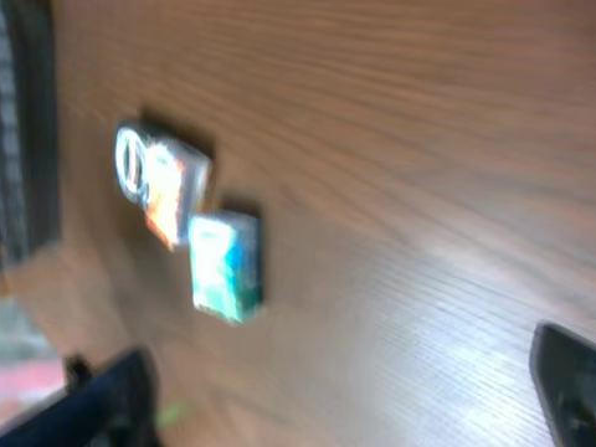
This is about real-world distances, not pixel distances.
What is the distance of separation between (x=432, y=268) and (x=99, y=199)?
15.72 inches

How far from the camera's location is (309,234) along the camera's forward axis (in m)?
0.267

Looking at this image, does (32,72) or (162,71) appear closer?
(162,71)

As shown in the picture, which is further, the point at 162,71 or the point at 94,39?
the point at 94,39

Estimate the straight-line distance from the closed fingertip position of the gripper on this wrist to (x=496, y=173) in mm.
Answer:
133

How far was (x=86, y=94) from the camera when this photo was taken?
44.8 cm

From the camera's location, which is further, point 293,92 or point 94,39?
point 94,39

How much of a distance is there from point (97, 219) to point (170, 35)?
0.256 meters

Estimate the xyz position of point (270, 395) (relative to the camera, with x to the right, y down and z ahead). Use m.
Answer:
(-0.022, 0.141, 0.334)

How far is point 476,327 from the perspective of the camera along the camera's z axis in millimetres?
202

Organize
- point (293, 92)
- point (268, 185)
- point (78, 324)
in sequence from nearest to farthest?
point (293, 92)
point (268, 185)
point (78, 324)

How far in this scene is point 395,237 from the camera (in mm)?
224

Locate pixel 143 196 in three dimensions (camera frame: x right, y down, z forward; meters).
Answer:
(-0.131, -0.023, 0.356)

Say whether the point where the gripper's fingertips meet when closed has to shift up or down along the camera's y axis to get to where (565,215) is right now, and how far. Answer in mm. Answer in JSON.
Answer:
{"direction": "up", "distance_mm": 38}

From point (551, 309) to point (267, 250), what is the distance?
0.186m

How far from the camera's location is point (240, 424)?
374mm

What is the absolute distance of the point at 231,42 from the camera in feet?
0.923

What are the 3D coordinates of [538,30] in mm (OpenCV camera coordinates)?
(100, -80, 158)

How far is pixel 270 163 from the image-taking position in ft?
0.914

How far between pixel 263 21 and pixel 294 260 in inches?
6.20

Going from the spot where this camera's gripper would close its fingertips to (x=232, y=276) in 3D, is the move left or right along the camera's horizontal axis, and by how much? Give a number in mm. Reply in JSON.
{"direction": "left", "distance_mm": 53}

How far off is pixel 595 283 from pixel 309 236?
0.527ft

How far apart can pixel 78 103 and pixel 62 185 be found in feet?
0.437

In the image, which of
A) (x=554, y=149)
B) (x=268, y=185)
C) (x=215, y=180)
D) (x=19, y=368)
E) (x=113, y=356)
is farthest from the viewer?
(x=19, y=368)

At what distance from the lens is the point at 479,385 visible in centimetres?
20.7

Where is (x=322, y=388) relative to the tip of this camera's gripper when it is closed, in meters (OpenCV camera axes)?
(0.010, 0.084, 0.196)

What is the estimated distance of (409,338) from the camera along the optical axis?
23.2cm
